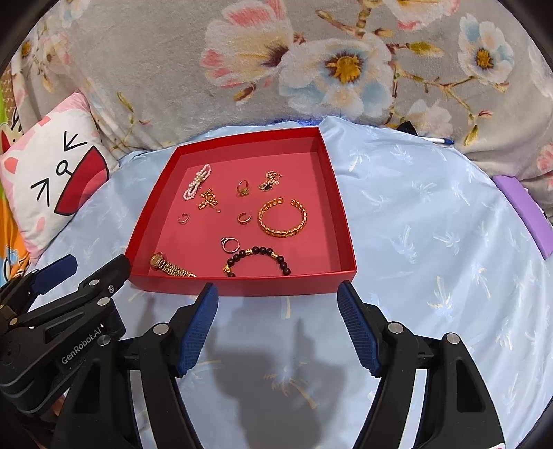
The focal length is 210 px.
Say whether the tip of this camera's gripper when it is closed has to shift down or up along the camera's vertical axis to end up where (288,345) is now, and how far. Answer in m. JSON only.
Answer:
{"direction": "down", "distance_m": 0.066}

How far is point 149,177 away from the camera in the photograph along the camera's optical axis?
14.41 inches

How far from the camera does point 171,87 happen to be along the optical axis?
32.7 cm

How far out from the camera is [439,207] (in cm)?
25.1

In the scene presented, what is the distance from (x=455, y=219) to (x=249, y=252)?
0.304 m

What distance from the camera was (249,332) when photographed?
0.185m

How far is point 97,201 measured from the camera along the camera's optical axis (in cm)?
35.4

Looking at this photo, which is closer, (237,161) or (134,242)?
(134,242)

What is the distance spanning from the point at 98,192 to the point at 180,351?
1.682ft

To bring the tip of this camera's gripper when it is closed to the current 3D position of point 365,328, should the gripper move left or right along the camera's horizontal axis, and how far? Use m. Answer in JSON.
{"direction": "right", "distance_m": 0.034}

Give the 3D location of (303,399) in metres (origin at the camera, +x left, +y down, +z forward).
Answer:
(-0.022, 0.141, 0.140)

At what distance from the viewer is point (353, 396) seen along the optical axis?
13.5 centimetres

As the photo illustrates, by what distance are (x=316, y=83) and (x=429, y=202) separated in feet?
0.937

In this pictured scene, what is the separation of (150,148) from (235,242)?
428 mm

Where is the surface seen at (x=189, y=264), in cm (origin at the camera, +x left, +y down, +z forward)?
(10.5, 3.8, 23.9)

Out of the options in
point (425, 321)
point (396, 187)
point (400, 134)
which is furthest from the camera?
point (400, 134)

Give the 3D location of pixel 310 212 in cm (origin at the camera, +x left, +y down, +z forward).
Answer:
(-4.1, -2.5, 26.6)

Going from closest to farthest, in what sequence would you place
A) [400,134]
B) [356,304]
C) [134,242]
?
[356,304]
[134,242]
[400,134]

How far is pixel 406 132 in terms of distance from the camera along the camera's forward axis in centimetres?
37.0

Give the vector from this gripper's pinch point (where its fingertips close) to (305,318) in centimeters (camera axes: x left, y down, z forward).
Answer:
(-2.4, 4.5, 6.1)

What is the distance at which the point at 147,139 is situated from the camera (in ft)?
1.431

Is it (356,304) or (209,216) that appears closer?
(356,304)

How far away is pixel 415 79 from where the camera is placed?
26.3cm

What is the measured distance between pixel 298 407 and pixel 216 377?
3.06 inches

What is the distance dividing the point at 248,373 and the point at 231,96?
45.1cm

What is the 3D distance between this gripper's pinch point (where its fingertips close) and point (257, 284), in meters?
0.056

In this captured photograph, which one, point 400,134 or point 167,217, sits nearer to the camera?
point 167,217
